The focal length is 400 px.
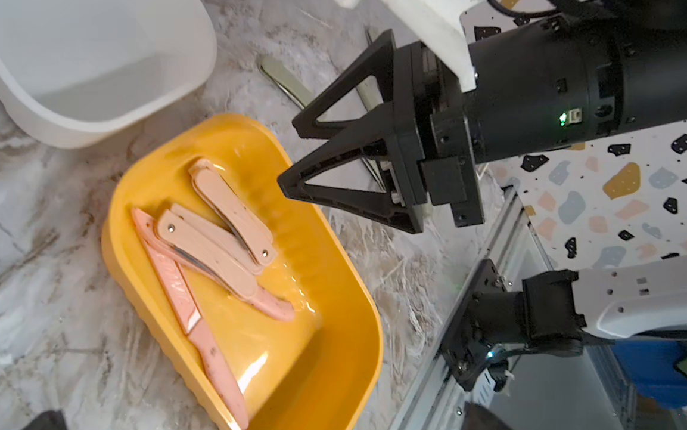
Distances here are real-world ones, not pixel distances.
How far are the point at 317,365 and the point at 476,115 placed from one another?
260 millimetres

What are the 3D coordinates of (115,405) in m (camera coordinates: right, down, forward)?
(-0.155, 0.122, 0.252)

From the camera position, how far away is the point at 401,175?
19.6 centimetres

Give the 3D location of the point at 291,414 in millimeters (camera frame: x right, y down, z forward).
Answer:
(-46, 156, 339)

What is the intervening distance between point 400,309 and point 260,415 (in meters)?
0.227

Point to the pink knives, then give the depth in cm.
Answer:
(211, 235), 32.1 cm

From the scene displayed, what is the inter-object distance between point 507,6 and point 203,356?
68.3 cm

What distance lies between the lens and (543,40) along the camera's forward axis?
195mm

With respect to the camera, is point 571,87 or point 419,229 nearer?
point 571,87

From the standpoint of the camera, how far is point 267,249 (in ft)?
1.173

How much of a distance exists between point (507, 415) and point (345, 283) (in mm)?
398

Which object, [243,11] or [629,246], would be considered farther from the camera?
[629,246]

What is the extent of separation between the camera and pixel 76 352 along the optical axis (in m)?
0.240

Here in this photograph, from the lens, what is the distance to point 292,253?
0.378 m

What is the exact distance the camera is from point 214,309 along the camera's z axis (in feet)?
1.039

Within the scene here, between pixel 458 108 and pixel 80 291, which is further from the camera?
pixel 80 291

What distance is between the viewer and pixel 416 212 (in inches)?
8.38

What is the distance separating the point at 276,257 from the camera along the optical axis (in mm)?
377
